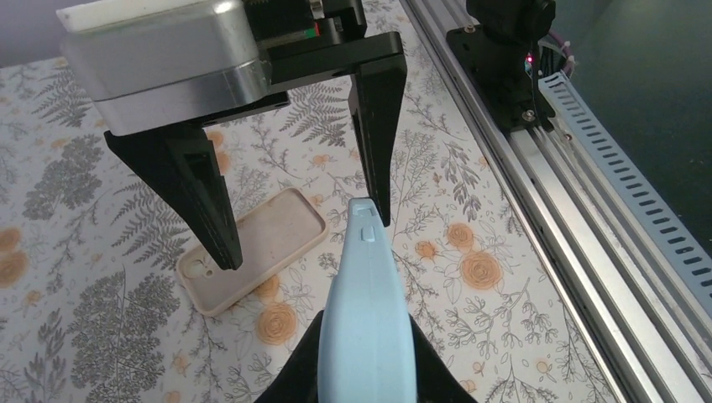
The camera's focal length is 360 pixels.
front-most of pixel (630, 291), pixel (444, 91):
pixel (630, 291)
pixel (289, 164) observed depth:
44 centimeters
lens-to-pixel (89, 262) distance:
39 centimeters
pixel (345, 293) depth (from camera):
8 centimeters
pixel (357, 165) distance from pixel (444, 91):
17 centimeters
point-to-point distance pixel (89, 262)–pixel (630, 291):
55 centimeters
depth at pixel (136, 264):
38 centimeters
